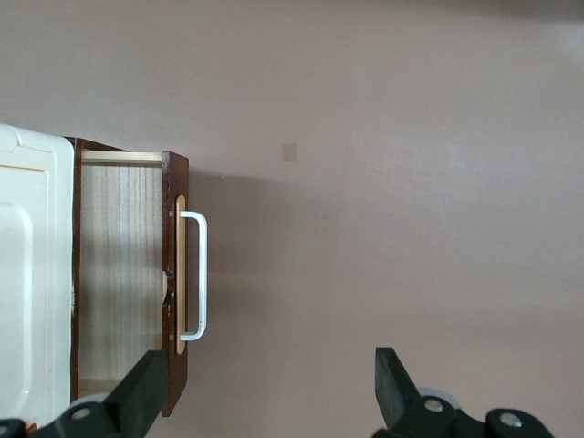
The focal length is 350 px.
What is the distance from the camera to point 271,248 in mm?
606

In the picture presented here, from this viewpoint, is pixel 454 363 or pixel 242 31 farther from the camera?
pixel 454 363

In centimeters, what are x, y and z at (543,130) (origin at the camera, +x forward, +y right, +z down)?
(58.1, 41.1, -15.4)

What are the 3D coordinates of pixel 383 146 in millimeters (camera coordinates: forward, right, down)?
(586, 148, -128)

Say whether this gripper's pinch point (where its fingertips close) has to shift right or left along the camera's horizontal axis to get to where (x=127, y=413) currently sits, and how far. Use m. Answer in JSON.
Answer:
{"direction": "left", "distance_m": 0.042}

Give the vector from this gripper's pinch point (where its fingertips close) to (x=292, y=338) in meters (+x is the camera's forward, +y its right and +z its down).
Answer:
(0.459, 0.008, 0.149)

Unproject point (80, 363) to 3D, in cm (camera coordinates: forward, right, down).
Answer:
(49.3, -30.0, 19.6)

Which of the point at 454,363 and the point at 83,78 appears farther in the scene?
the point at 454,363

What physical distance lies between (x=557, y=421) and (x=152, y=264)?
74.2cm

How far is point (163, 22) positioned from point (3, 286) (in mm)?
464

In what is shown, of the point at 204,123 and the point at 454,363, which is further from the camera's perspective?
the point at 454,363

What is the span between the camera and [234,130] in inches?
23.09

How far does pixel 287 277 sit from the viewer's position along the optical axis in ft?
2.006

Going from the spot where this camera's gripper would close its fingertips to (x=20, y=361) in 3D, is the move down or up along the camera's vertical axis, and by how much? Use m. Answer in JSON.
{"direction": "down", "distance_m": 0.081}

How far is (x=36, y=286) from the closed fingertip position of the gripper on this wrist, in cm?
31.3

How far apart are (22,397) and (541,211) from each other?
752mm

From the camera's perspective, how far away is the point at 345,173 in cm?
59.2

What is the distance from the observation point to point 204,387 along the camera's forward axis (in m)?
0.634

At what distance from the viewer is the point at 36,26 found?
574mm

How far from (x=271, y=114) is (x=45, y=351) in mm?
442

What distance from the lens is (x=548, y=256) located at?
60.2 cm

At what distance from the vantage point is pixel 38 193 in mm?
349

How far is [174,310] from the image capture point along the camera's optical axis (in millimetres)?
446

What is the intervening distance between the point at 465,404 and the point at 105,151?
0.714 meters

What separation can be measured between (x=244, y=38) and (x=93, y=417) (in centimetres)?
59.2
